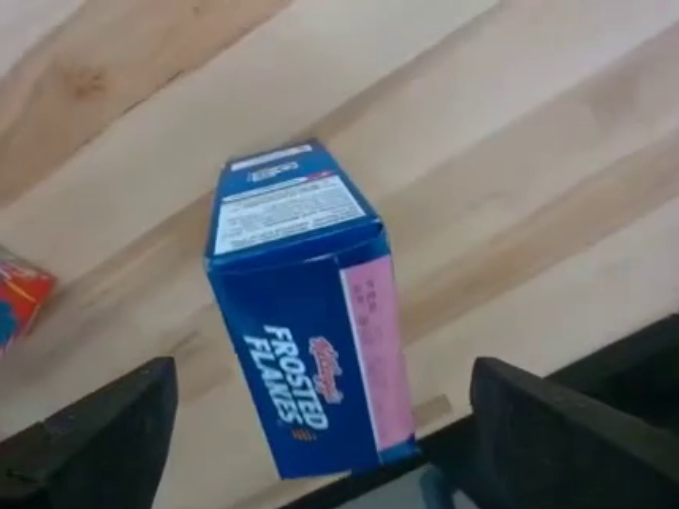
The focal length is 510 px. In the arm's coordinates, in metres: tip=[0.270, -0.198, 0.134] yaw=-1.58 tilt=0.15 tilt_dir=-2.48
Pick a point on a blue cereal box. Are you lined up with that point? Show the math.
Blue cereal box: at (298, 253)
Spot straight below the gripper: (316, 341)
Error right in the picture ≈ -0.004 m
Error up in the picture ≈ 0.021 m
Picture right, in the arm's axes = (cos(yaw), sin(yaw)) = (cos(-1.58), sin(-1.58)) = (-0.009, -1.000)
Picture up, in the arm's axes = (-sin(yaw), cos(yaw)) = (1.000, -0.009)
Move = error right × picture right + error up × picture up = -0.004 × (-0.009, -1.000) + 0.021 × (1.000, -0.009) = (0.021, 0.004) m
Target = tip + move = (0.270, -0.198) + (0.021, 0.004) = (0.291, -0.194) m
Length of the move = √(0.021² + 0.004²) = 0.021 m
Lined up (within 0.02 m)? 0.021 ≥ 0.02, so no
